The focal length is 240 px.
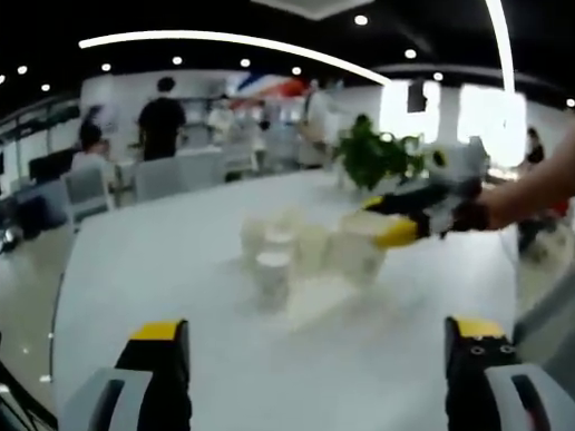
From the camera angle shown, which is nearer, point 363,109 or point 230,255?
point 230,255

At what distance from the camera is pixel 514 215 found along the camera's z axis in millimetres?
208

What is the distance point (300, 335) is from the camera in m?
0.309

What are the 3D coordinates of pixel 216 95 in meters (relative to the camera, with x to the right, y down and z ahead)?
(-1.629, -2.668, 4.647)

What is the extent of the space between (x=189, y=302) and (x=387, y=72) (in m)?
6.762

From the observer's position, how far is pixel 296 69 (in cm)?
559.0

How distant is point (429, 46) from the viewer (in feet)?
9.748

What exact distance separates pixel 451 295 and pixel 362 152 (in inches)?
23.88

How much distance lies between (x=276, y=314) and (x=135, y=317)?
0.815 feet

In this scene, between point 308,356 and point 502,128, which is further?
point 502,128

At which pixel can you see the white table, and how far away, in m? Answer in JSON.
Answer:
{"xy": [264, 381], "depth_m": 0.236}

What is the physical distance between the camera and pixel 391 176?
2.731ft

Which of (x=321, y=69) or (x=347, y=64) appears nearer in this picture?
(x=347, y=64)

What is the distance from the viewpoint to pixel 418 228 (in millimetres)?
242

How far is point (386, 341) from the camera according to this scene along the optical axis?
284 millimetres

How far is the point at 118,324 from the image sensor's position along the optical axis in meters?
0.293

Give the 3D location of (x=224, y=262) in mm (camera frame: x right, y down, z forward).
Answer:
(-138, 100, 496)

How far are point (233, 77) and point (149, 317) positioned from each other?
221.52 inches
